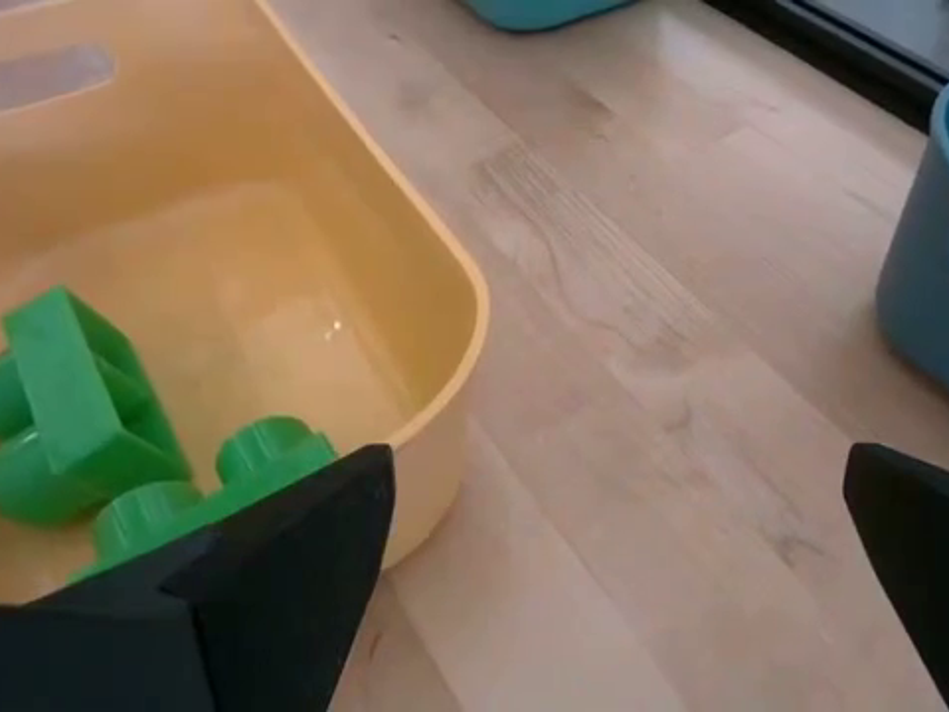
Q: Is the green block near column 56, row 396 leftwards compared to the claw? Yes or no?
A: yes
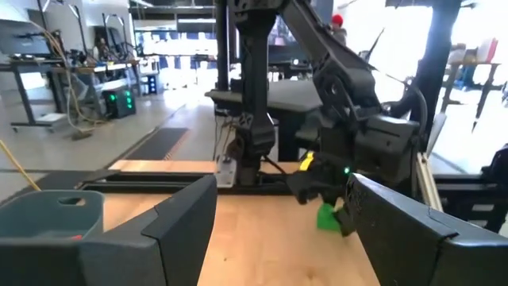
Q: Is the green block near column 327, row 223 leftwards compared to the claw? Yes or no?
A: no
